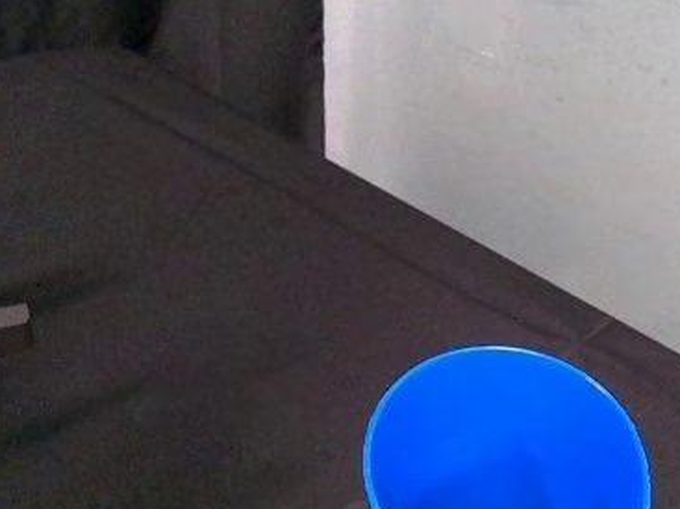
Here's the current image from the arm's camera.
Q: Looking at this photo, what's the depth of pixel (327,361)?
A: 40.0 centimetres
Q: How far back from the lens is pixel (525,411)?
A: 16.7 centimetres
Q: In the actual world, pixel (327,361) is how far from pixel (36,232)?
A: 22.4 centimetres
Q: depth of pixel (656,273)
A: 69.2 centimetres
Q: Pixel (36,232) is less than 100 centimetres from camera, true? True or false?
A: true
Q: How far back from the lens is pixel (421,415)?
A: 16.9 centimetres
